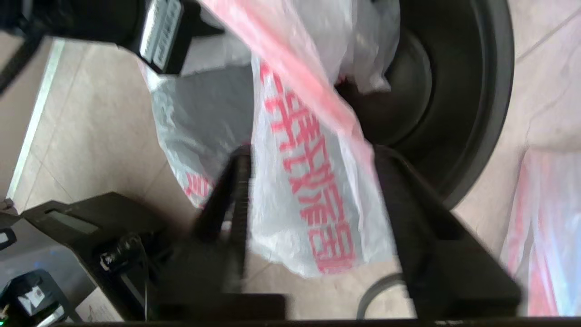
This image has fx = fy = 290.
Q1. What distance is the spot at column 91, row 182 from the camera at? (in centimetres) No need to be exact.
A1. approx. 72cm

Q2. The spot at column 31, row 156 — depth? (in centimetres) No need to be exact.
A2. approx. 80cm

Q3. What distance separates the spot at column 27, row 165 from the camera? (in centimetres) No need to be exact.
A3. approx. 82cm

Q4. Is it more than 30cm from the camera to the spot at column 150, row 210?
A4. yes

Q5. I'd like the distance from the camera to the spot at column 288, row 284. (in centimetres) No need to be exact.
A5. approx. 61cm

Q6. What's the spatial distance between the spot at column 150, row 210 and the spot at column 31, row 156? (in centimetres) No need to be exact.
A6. approx. 49cm

